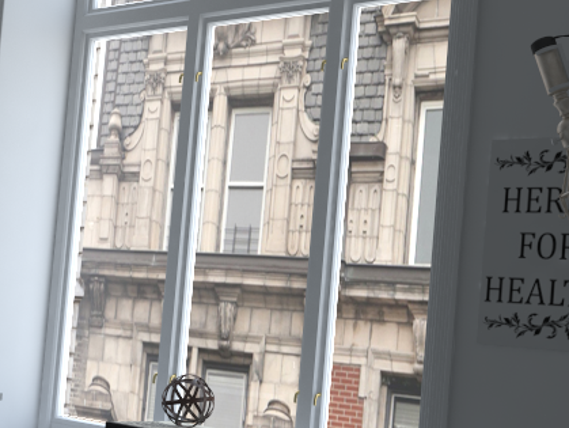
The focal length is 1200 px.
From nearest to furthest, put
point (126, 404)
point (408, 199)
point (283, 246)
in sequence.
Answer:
point (408, 199) < point (283, 246) < point (126, 404)

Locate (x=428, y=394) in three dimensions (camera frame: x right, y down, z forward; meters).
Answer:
(0.33, 0.41, 2.75)

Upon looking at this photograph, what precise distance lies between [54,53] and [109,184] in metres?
0.49

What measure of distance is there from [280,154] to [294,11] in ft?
1.39

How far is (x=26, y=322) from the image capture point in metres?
4.04

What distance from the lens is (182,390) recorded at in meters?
3.72

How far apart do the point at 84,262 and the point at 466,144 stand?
175cm

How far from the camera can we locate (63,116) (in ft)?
13.6

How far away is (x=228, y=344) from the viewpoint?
11.9 ft

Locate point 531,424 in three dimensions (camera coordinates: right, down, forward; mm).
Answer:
(531, 452, 2569)

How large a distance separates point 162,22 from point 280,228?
2.81ft

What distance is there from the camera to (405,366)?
321cm

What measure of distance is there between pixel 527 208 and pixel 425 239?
61 centimetres

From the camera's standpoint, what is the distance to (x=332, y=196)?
3.41 meters

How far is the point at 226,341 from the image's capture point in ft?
11.9

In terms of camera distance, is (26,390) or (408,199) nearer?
(408,199)

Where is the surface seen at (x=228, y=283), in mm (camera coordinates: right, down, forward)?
(-169, 211, 3648)

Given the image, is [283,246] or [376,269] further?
[283,246]

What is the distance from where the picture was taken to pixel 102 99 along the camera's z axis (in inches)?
162

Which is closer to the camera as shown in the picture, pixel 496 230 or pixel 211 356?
pixel 496 230

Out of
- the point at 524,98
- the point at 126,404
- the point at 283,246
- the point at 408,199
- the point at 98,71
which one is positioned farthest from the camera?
the point at 98,71

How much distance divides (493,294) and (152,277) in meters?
1.49

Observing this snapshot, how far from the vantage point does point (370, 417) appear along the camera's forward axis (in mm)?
3261
